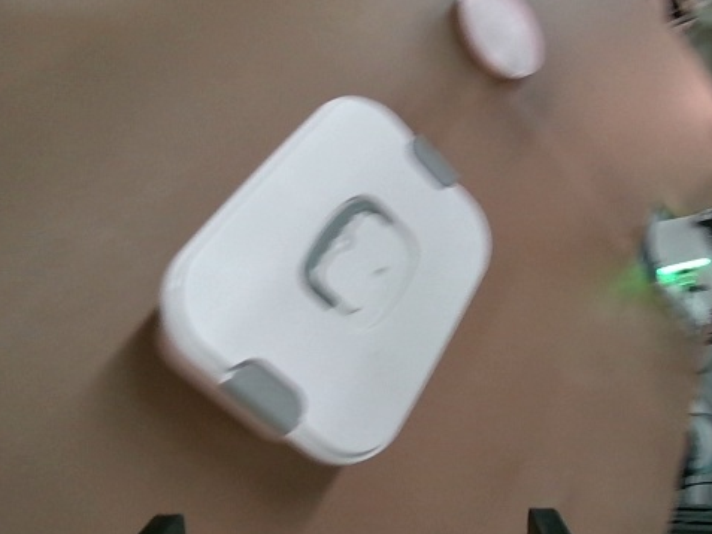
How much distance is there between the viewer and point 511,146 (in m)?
0.971

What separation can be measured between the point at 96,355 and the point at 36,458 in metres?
0.099

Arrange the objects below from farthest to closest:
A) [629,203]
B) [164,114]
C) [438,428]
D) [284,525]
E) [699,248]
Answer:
1. [629,203]
2. [699,248]
3. [438,428]
4. [164,114]
5. [284,525]

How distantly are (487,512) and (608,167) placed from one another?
0.729 meters

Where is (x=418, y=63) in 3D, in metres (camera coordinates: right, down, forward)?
(0.098, -0.313, 0.907)

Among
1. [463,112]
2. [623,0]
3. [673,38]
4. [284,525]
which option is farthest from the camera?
[673,38]

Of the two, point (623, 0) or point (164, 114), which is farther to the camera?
point (623, 0)

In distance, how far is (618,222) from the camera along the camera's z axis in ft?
3.554

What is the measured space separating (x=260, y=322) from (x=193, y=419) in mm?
160

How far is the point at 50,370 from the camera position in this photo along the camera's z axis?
20.60 inches

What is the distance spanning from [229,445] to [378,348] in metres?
0.188

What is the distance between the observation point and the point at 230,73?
719 millimetres

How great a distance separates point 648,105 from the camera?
1296 mm

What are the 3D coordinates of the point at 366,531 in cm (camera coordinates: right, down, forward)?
(1.2, 29.6, 62.8)

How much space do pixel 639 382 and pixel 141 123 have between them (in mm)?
878

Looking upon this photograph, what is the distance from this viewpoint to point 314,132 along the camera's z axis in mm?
570

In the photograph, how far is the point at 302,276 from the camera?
0.517 m

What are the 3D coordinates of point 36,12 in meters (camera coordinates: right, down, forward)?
(-0.319, -0.254, 0.620)

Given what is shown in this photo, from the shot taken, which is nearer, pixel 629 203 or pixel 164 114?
pixel 164 114

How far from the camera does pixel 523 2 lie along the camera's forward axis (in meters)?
1.127

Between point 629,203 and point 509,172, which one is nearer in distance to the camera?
point 509,172

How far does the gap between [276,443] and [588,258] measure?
2.173 feet

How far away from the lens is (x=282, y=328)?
491mm
